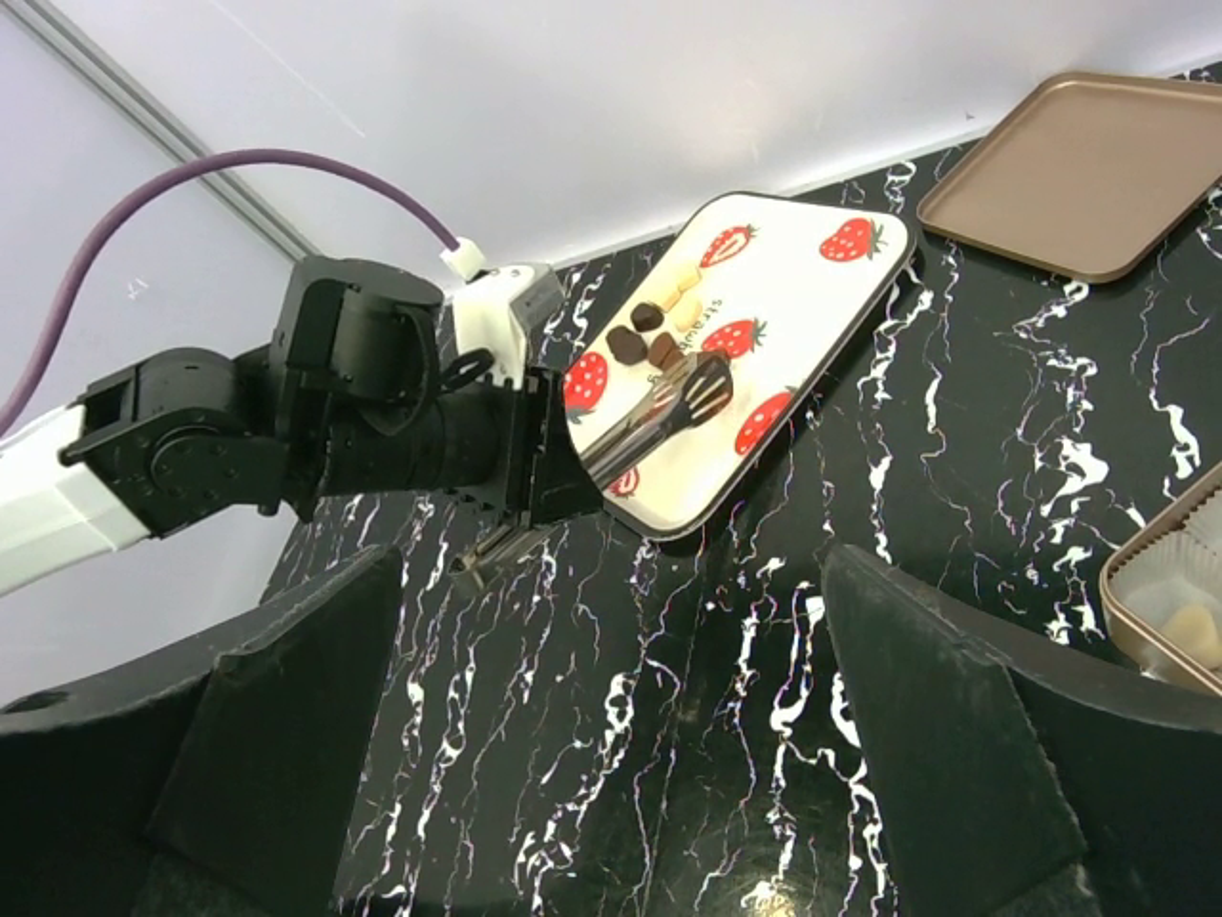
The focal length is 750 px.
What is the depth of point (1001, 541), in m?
0.466
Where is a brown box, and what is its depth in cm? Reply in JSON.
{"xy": [1138, 640], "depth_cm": 36.5}
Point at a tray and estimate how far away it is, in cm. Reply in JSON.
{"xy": [1089, 172], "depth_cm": 57.7}
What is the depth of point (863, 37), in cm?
64.6
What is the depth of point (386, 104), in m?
0.807
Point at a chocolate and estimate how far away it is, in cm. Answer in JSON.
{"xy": [646, 316], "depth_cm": 75.3}
